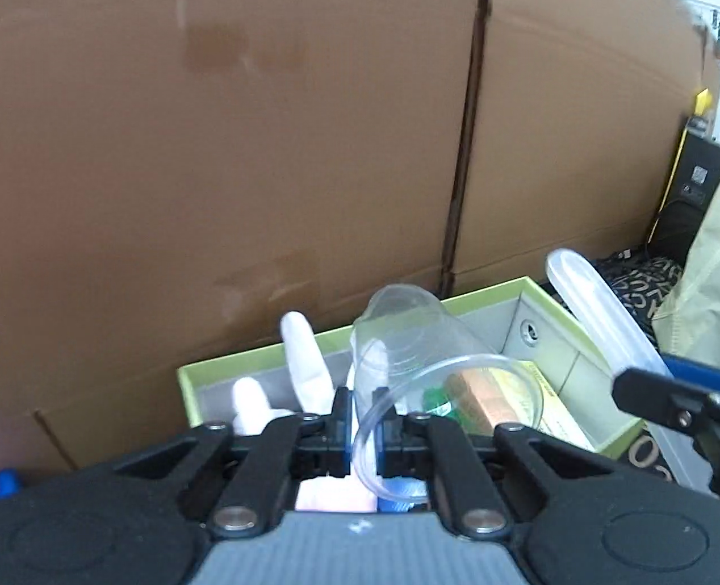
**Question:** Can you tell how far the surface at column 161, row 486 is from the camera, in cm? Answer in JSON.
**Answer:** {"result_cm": 7}

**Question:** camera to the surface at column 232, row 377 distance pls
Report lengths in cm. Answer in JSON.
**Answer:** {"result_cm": 26}

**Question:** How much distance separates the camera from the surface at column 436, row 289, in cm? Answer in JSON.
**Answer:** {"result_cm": 37}

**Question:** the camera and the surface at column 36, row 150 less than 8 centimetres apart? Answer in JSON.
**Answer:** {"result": false}

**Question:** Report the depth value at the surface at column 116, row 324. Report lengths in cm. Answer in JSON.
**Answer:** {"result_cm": 21}

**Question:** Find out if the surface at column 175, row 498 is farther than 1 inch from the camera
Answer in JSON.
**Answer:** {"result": true}

